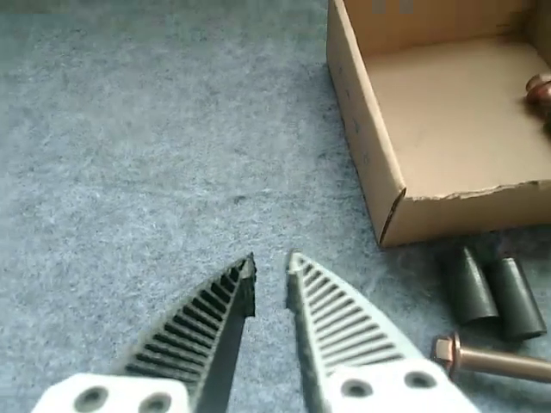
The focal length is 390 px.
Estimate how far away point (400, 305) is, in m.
0.193
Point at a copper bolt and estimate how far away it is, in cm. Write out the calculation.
Location: (456, 357)
Endpoints: (431, 355), (541, 359)
Apparent size = sqrt((541 - 431)^2 + (359 - 355)^2) = 110 px
Physical size: about 4.5 cm
Depth = focal length * physical size / apparent size = 390 * 4.5 / 110 = 16.0 cm
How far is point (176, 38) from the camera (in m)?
0.314
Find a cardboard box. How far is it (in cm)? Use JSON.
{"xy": [450, 151], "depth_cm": 23.6}
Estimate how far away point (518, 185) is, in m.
0.160
